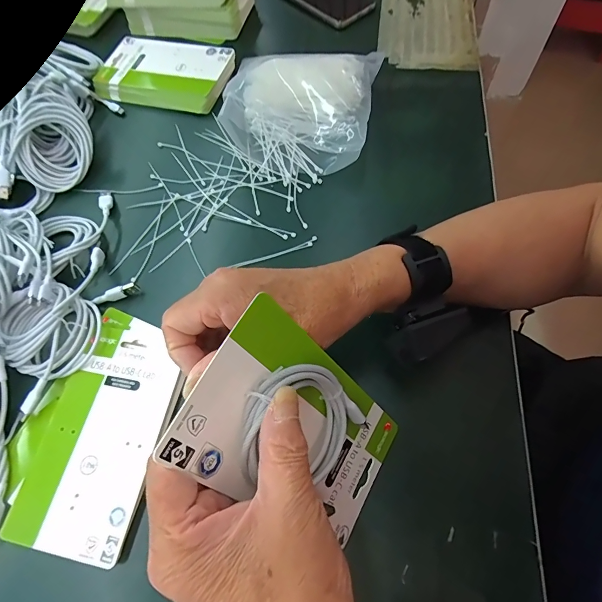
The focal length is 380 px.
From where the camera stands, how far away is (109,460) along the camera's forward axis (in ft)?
1.02

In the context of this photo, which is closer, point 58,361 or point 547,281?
point 547,281

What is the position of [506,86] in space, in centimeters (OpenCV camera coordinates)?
(73.0, -76.4, 134.2)

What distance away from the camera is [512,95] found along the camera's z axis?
1.37 meters

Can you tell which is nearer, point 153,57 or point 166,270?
point 166,270

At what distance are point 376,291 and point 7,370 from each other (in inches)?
13.26

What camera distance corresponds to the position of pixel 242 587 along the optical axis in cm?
16.3

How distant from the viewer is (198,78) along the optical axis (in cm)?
48.1

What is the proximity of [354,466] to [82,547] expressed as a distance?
0.701ft

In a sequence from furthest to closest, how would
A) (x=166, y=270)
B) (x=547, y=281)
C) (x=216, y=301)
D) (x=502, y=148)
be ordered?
(x=502, y=148)
(x=166, y=270)
(x=547, y=281)
(x=216, y=301)

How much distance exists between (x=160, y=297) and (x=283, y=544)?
27.8 cm

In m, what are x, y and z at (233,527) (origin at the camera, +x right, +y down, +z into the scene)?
(-0.031, 0.105, 0.176)

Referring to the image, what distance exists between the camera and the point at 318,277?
9.79 inches

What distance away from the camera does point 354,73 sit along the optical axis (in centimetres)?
44.3

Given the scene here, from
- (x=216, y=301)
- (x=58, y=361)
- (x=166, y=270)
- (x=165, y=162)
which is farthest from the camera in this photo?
(x=165, y=162)

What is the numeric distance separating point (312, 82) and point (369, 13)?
19.7 cm

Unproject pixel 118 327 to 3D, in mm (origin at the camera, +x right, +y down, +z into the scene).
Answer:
(-177, 25, 365)

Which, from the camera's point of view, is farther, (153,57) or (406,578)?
(153,57)

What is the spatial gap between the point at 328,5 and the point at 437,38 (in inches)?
6.39

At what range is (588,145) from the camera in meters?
1.44

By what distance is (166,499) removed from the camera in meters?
0.17

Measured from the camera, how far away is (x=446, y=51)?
1.582 feet

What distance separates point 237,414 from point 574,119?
67.19 inches
